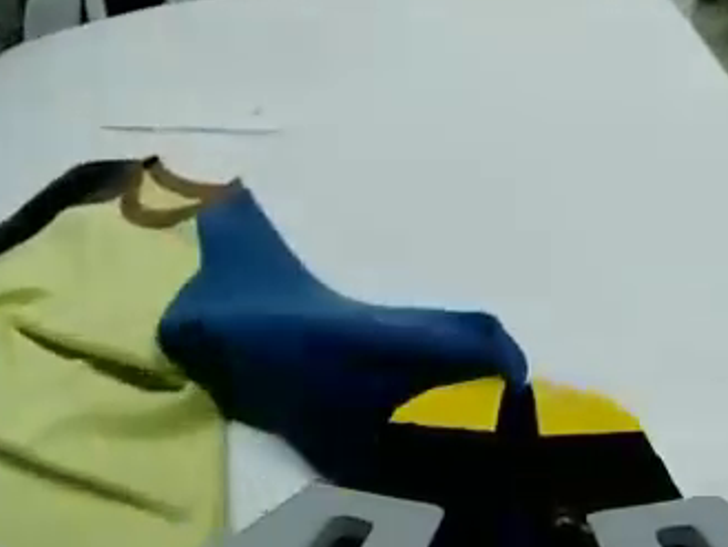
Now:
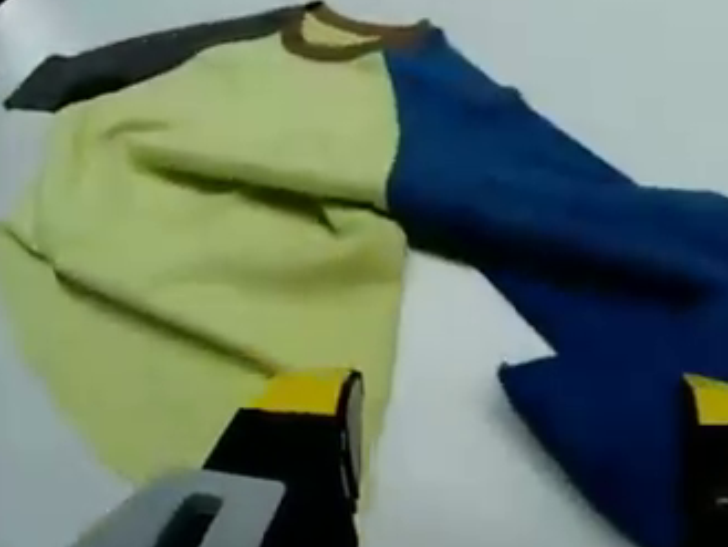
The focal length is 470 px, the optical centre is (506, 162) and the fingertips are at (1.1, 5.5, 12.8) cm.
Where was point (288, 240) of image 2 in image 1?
[129, 398]
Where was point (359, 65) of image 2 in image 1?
[179, 231]
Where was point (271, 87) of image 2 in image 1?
[110, 257]
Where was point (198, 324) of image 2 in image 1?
[77, 471]
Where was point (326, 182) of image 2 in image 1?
[146, 356]
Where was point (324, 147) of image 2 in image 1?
[147, 318]
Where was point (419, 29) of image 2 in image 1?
[231, 189]
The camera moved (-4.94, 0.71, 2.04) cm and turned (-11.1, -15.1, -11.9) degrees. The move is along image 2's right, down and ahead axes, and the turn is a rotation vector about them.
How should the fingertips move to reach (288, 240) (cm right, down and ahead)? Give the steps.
Same point in image 1: (129, 398)
Lens distortion: too large to triangulate
Depth ~ 19.9 cm
Right of the camera ~ -10.1 cm
Down from the camera ~ 3.6 cm
Offset = (right, down, depth) - fingertips = (-10.1, 3.6, 19.9) - (1.1, 5.5, 12.8) = (-11.2, -1.9, 7.1) cm
Would closing now pinch that exact spot? no
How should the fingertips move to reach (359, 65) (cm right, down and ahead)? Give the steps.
Same point in image 1: (179, 231)
Lens distortion: too large to triangulate
Depth ~ 30.3 cm
Right of the camera ~ -9.9 cm
Down from the camera ~ -6.6 cm
Offset = (right, down, depth) - fingertips = (-9.9, -6.6, 30.3) - (1.1, 5.5, 12.8) = (-11.0, -12.1, 17.5) cm
Would closing now pinch that exact spot? no
